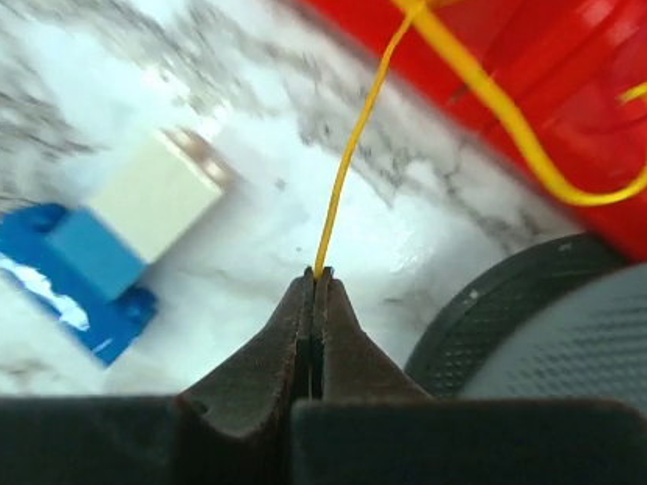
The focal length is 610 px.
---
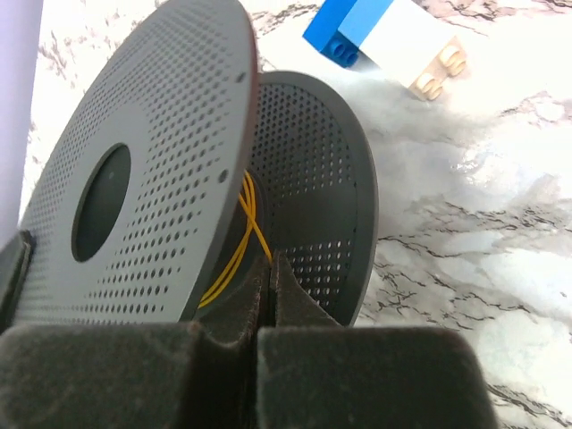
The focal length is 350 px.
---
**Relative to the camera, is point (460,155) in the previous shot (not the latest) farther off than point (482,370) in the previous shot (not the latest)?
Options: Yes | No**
Yes

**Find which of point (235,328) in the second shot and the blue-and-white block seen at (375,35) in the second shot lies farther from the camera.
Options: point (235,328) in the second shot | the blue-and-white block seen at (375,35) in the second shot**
the blue-and-white block seen at (375,35) in the second shot

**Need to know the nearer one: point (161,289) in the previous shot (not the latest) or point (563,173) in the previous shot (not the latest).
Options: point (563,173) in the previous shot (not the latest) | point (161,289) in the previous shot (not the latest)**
point (563,173) in the previous shot (not the latest)

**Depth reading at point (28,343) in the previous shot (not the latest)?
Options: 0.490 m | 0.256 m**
0.256 m

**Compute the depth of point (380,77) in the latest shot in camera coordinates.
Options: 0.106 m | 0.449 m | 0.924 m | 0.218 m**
0.218 m

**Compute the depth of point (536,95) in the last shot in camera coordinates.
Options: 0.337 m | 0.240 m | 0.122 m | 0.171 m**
0.171 m

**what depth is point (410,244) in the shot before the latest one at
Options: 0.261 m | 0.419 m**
0.261 m

